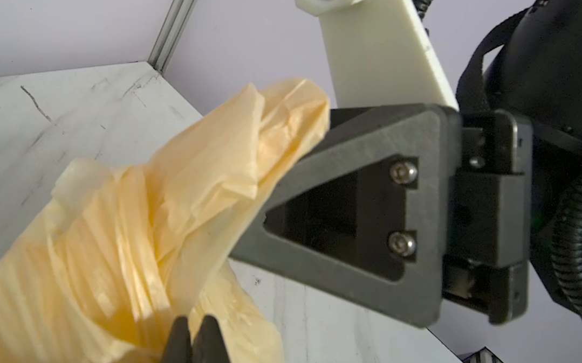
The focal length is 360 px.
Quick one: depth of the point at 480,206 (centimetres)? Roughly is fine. 13 cm
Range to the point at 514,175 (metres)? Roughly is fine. 0.14 m
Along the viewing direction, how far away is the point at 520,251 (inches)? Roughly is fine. 5 in
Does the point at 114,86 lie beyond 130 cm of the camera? no
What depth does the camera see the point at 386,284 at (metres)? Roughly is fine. 0.13 m
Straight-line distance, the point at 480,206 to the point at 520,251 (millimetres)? 18 mm
